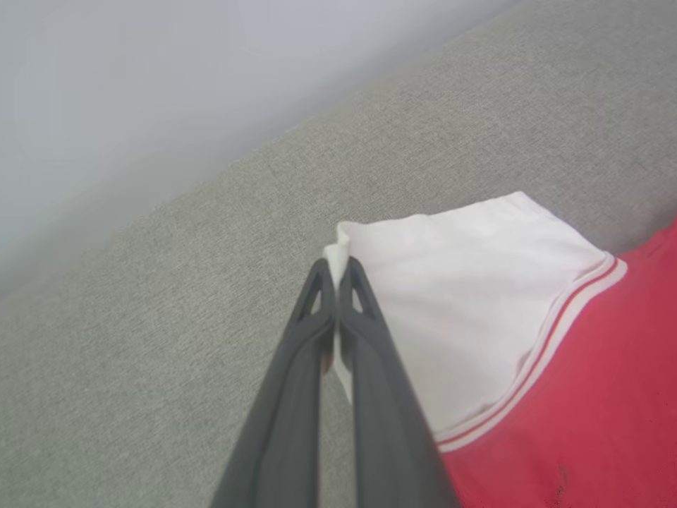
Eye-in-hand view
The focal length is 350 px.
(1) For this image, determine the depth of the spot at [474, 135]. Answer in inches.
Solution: 10.3 inches
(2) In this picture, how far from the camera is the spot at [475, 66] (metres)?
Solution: 0.294 metres
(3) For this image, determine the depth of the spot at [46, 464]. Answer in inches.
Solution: 8.5 inches
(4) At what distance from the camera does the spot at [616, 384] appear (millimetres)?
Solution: 188 millimetres
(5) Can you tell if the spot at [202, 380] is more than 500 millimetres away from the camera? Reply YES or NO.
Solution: NO
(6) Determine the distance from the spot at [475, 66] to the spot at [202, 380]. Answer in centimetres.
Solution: 32.8 centimetres
